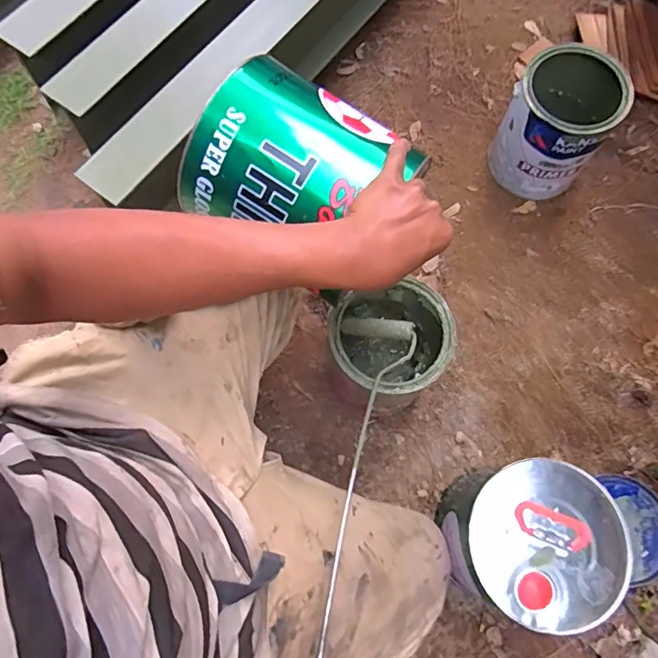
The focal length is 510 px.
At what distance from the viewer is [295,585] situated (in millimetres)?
511

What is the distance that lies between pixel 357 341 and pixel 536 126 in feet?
1.439

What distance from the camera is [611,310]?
2.912 feet

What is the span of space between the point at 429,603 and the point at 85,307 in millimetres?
535

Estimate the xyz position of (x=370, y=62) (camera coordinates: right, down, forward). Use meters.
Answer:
(0.082, -0.528, 1.016)

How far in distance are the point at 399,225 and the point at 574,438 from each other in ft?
1.891

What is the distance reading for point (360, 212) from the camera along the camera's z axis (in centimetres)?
43.8

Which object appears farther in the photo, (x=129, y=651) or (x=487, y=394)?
(x=487, y=394)

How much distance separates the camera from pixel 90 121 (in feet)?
2.324

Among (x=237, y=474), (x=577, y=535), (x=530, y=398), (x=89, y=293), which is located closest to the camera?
(x=89, y=293)

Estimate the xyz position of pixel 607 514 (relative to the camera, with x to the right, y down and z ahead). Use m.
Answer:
(0.327, 0.219, 0.603)

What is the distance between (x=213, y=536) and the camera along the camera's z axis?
45.3cm

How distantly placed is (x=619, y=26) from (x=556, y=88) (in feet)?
1.149

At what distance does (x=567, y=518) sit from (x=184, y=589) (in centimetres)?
45.5

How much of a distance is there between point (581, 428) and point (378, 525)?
16.33 inches

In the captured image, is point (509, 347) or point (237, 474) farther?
point (509, 347)

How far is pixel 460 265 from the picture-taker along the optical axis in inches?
35.72

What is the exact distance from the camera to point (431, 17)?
1071 millimetres

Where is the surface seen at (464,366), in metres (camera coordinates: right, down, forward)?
(0.226, 0.062, 0.856)

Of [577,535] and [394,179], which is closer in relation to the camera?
[394,179]

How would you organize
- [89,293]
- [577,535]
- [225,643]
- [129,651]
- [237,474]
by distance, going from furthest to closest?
[577,535]
[237,474]
[225,643]
[89,293]
[129,651]

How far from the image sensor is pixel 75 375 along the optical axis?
482mm

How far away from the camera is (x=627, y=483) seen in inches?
31.31
